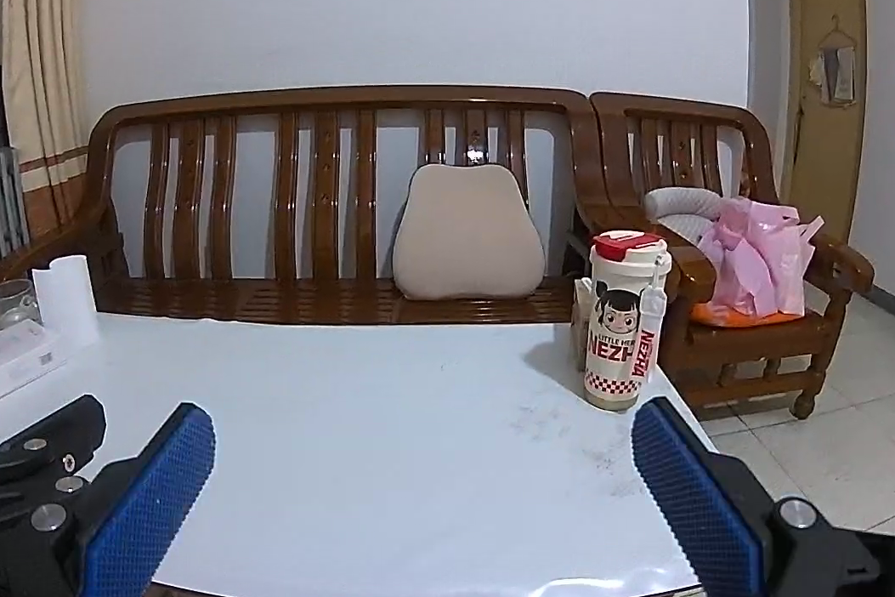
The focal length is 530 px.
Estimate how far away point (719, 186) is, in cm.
157.0
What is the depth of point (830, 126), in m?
2.392
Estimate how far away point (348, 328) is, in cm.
76.0
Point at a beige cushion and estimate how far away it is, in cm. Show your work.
Position in the image: (467, 239)
Endpoints: (398, 231), (536, 231)
Apparent size = 536 - 398 = 138 px
True size ≈ 38.0 cm
Depth = focal length × true size / apparent size = 530 × 38.0 / 138 = 145.9 cm
